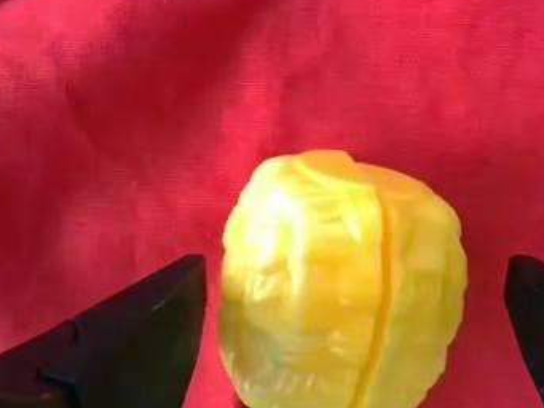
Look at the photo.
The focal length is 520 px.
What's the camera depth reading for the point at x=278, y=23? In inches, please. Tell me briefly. 5 inches or so.
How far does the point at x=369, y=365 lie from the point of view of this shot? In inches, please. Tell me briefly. About 3 inches from the camera.
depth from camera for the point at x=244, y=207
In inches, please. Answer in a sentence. I'd estimate 4 inches.
